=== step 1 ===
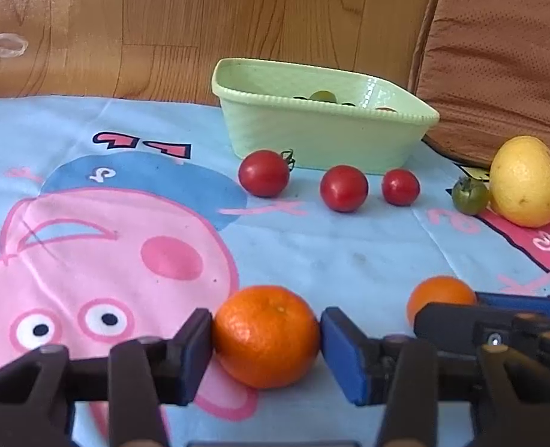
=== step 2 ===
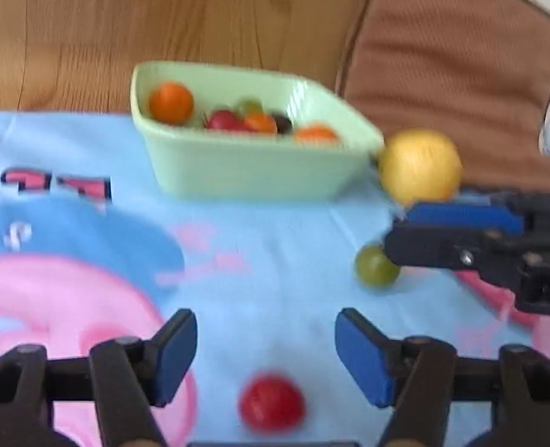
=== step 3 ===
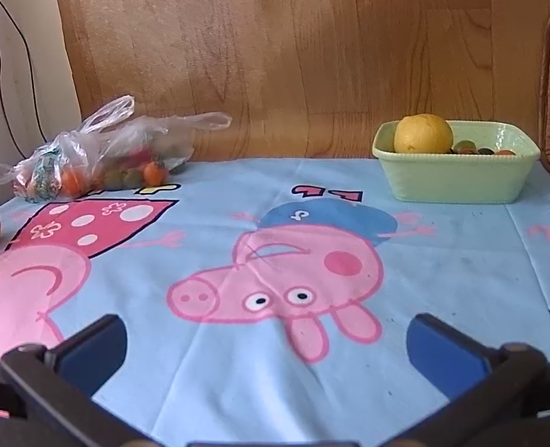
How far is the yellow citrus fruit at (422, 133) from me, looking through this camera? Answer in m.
The yellow citrus fruit at (422, 133) sits about 0.430m away.
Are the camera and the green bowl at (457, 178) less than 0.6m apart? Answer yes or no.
Yes.
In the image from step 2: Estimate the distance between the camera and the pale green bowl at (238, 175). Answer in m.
That's 0.277m.
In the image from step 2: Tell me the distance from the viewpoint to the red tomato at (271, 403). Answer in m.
0.162m.
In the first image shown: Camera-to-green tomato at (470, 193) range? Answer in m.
The depth is 0.286m.
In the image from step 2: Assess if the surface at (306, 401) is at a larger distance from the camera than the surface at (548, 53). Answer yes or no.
No.
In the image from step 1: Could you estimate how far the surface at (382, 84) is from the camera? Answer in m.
Estimated at 0.422m.
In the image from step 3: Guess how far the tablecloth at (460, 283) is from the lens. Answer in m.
Approximately 0.299m.
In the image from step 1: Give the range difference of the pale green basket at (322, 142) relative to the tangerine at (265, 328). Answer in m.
It's 0.173m farther away.
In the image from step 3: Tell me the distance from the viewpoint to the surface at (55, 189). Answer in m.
That's 0.550m.
